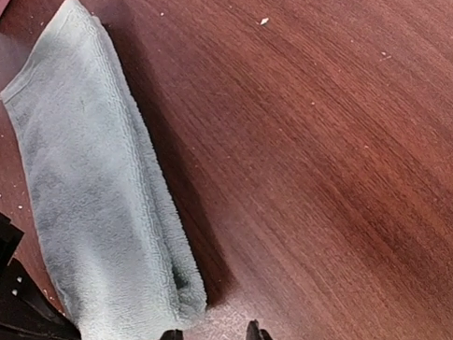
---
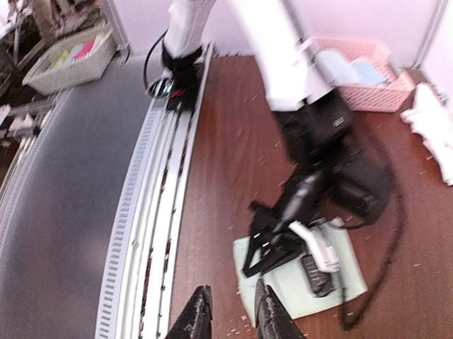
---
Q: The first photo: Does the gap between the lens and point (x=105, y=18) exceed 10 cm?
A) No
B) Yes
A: B)
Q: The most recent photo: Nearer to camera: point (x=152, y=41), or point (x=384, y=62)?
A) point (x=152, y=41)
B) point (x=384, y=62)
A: B)
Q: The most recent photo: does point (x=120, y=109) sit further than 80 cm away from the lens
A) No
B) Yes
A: A)
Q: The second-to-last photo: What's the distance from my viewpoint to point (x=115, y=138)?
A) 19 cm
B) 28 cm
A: A)
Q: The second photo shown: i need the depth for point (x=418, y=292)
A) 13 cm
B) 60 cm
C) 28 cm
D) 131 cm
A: C)
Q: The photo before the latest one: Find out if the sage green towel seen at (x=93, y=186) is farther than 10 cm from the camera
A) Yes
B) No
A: A)
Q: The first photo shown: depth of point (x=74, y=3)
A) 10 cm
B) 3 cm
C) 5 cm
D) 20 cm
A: D)
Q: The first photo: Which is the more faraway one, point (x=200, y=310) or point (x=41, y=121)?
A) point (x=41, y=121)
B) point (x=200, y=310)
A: A)
